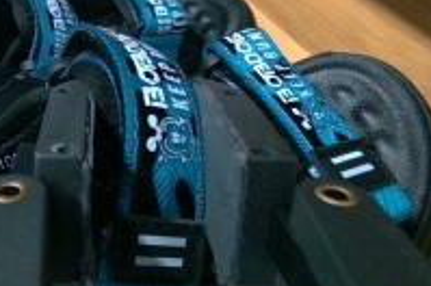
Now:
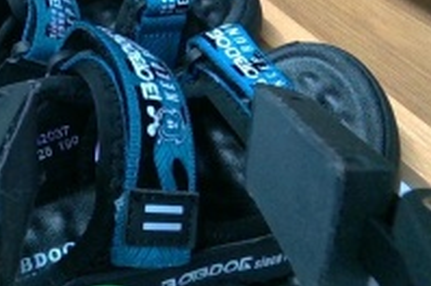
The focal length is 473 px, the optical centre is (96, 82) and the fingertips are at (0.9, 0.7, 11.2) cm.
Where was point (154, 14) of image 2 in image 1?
[152, 34]
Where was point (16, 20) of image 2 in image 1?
[23, 40]
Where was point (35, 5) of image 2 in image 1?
[41, 27]
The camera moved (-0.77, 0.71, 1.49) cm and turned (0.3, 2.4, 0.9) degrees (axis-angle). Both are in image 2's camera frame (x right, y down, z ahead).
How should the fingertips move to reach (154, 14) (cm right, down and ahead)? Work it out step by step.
Same point in image 1: (152, 34)
Lens distortion: small
Without the rotation = (152, 34) rotated by (-0.3, -2.4, -0.9) degrees = (131, 36)
Shift in x = 131 - 154 = -23 px
Pixels from centre = 131 - 96 = 35 px
Depth = (focal length * move right - pixels from centre * move ahead) / shift = (473 * (-0.77) - 35 * 1.49) / (-23) = (-364.21 - 52.15) / (-23) = -416.36 / (-23) = 18.1 cm
Right of the camera = (x - centre x) * depth / focal length = (154 - 96) * 18.1 / 473 = 2.2 cm
Down from the camera = (y - centre y) * depth / focal length = (14 - 82) * 18.1 / 473 = -2.6 cm
Offset = (right, down, depth) - fingertips = (2.2, -2.6, 18.1) - (0.9, 0.7, 11.2) = (1.3, -3.3, 6.9) cm
Would closing now pinch that exact spot? no
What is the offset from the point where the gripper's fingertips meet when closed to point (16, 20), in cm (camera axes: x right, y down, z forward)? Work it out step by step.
Same point in image 1: (23, 40)
Lens distortion: small
Without the rotation = (23, 40) rotated by (-0.3, -2.4, -0.9) degrees = (2, 44)
Shift in y = 44 - 20 = 24 px
Pixels from centre = 44 - 82 = -38 px
Depth = (focal length * move down - pixels from centre * move ahead) / shift = (473 * 0.71 - (-38) * 1.49) / 24 = (335.83 - (-56.62)) / 24 = 392.45 / 24 = 16.4 cm
Right of the camera = (x - centre x) * depth / focal length = (16 - 96) * 16.4 / 473 = -2.8 cm
Down from the camera = (y - centre y) * depth / focal length = (20 - 82) * 16.4 / 473 = -2.1 cm
Offset = (right, down, depth) - fingertips = (-2.8, -2.1, 16.4) - (0.9, 0.7, 11.2) = (-3.7, -2.8, 5.2) cm
Would closing now pinch that exact spot? no
